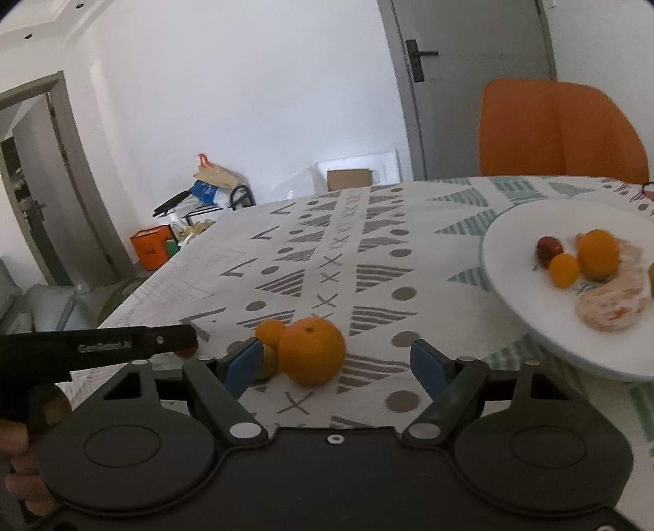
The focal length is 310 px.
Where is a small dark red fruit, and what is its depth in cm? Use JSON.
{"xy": [548, 248], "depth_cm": 19.5}
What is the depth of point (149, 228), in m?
2.25
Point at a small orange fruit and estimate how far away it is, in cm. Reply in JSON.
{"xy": [564, 266], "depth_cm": 17.6}
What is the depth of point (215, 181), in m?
1.72
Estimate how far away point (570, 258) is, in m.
0.17
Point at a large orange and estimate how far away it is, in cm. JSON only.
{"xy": [312, 345], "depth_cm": 16.9}
